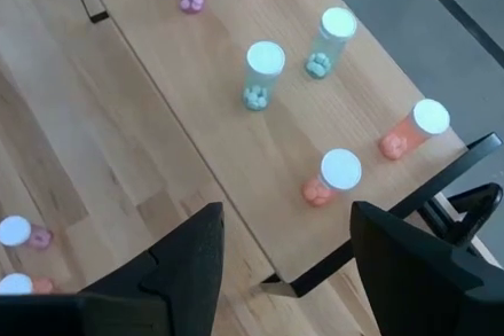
Prompt: Relative to the gripper, how far over to the left or right is the white cap at pixel 340,169?
(A) 0.04 metres to the right (B) 0.04 metres to the left
Response: (A)

Prompt: What's the distance from the claw tips to the pink bottle at pixel 425,123?
(A) 0.18 metres (B) 0.13 metres
Response: (A)

Prompt: How far should I advance the hand so its fingertips are level with the white cap at pixel 340,169?
(A) 0.05 metres (B) 0.12 metres (C) 0.08 metres
Response: (B)

